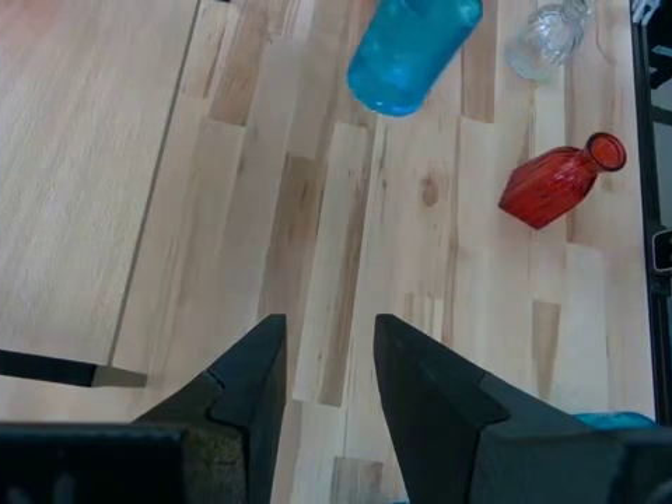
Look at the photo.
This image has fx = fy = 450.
Query: Could you estimate how far the surface at (490, 216) is from the camera? Report lengths in cm.
Result: 49.0 centimeters
Query: Which is closer to the camera if you compare the surface at (347, 79) and the surface at (345, 52)?
Result: the surface at (347, 79)
Query: how far is it the surface at (347, 79) to the surface at (16, 73)
Report lengths in cm.
Result: 22.0 centimeters
Query: How far is the surface at (417, 380) from me, looking through this camera? Report lengths in cm.
Result: 7.9 centimeters
Query: distance from camera to the surface at (636, 192)? Report lengths in cm.
Result: 54.4 centimeters
Query: Depth to the surface at (16, 73), please. Report lengths in cm.
Result: 26.1 centimeters
Query: What is the distance between the surface at (345, 52) and the surface at (636, 192), measured point to point? Report lengths in cm.
Result: 36.6 centimeters
